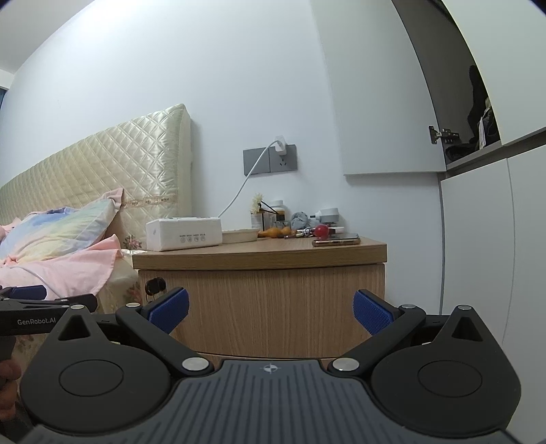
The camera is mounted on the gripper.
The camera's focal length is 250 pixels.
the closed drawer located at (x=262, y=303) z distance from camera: 35.7 centimetres
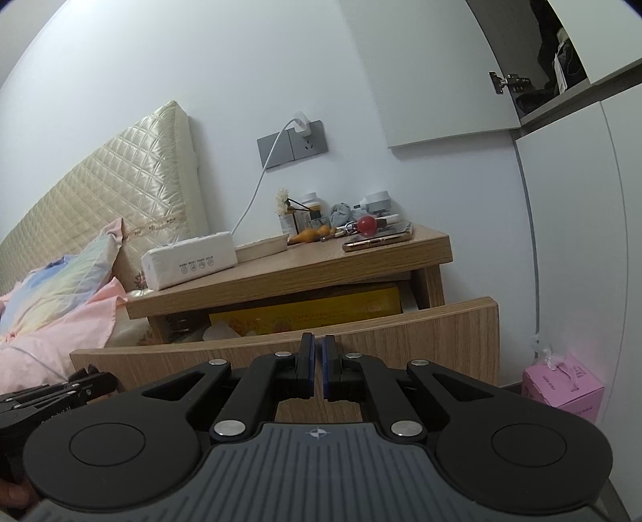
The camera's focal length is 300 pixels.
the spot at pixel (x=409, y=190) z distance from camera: 67.2 centimetres
